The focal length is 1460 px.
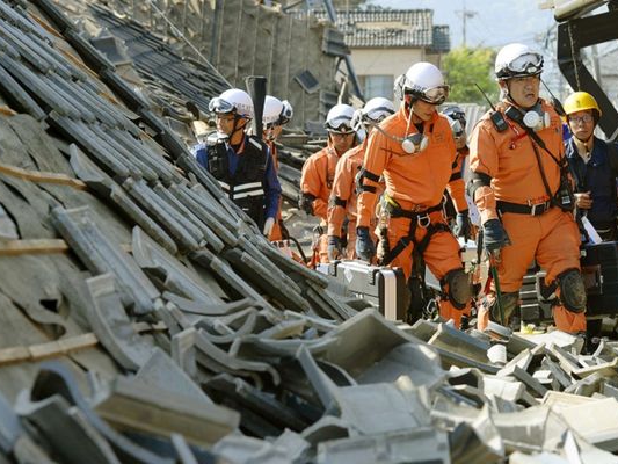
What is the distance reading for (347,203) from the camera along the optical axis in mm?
13960

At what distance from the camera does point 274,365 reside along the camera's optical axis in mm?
5372

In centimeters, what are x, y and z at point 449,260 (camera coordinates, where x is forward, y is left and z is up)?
(1166, -112, -23)

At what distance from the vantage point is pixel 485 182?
1070cm

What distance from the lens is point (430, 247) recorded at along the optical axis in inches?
461

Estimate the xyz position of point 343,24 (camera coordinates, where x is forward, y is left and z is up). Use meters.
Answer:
(70.12, -1.68, 9.97)

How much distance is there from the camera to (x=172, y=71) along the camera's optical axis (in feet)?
82.9

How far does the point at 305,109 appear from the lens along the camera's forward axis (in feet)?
97.0

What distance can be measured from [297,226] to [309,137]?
19.2 ft

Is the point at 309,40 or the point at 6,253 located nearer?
the point at 6,253

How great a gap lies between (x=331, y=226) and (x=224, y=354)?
8.49 meters

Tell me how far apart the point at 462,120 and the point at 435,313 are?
3319 mm

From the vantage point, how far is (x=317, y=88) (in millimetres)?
29734

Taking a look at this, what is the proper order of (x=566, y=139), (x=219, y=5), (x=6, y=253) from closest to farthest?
(x=6, y=253) → (x=566, y=139) → (x=219, y=5)

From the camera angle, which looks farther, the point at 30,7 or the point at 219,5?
the point at 219,5

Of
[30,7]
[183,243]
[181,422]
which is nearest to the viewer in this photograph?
[181,422]

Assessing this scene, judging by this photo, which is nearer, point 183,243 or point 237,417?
point 237,417

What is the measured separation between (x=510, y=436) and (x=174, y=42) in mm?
24086

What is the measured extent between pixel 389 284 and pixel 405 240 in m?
0.67

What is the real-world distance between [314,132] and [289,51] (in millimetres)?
2728

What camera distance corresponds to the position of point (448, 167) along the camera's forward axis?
11.9 meters

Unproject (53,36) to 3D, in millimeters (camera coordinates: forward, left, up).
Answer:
(9014, 1579, 1209)

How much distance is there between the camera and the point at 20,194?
5.75 metres
